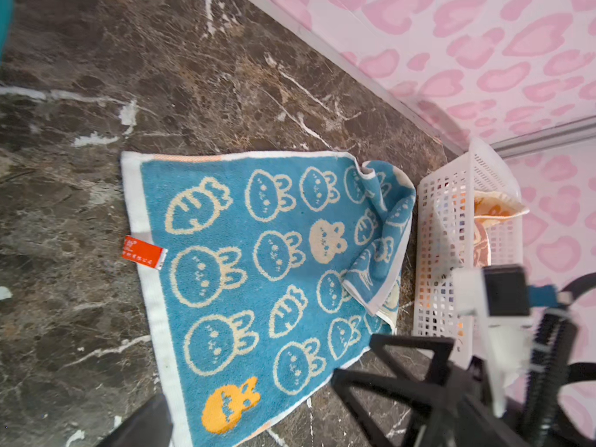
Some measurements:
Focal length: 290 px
Q1. Using the white basket at (443, 246) as the anchor, say whether the blue towel at (283, 231) is right or left of it in the image. Answer in JSON.
A1. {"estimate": "left"}

Q2. Would a 5.1 inches advance of the gripper leave its fingertips short of the spot where they're even with the blue towel at (283, 231)? Answer in JSON.
A2. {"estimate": true}

